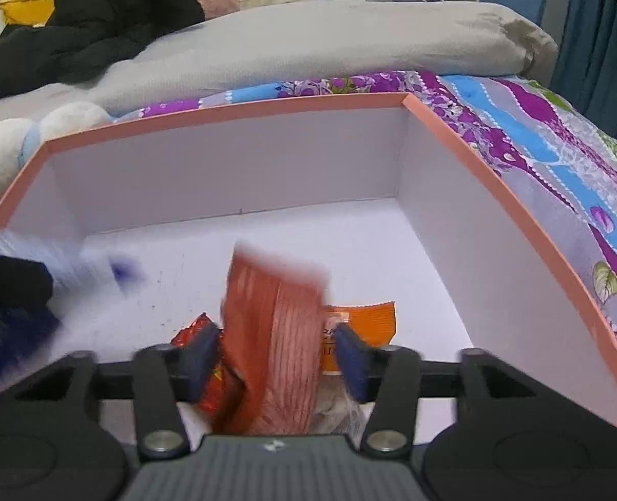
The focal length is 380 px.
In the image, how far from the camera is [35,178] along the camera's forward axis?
254mm

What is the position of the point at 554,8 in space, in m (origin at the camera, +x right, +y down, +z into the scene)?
(1.364, -1.274, 1.420)

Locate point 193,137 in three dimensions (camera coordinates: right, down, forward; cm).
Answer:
(-9.7, -9.6, 30.3)

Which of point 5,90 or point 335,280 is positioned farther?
point 5,90

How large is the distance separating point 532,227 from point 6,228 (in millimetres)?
341

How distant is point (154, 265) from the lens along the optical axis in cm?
32.3

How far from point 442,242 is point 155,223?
0.884 ft

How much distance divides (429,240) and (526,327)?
138 millimetres

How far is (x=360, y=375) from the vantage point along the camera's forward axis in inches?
3.74

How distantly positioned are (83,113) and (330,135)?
27.1cm

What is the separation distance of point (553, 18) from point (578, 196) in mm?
1886

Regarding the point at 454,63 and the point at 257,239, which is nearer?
the point at 257,239

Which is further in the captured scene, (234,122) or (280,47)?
(280,47)

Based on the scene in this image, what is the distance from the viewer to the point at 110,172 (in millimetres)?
306

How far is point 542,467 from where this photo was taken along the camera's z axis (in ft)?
0.15

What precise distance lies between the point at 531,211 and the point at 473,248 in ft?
0.52

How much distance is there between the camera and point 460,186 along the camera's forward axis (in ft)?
0.84

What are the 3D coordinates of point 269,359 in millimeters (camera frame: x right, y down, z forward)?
(-13, 36, 123)

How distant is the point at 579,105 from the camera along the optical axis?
65.83 inches

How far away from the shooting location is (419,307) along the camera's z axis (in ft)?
0.96

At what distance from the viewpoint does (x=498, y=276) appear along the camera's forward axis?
0.23m

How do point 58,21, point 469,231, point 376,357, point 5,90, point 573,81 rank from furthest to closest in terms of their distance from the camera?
point 573,81, point 58,21, point 5,90, point 469,231, point 376,357

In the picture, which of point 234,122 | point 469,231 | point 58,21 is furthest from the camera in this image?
point 58,21
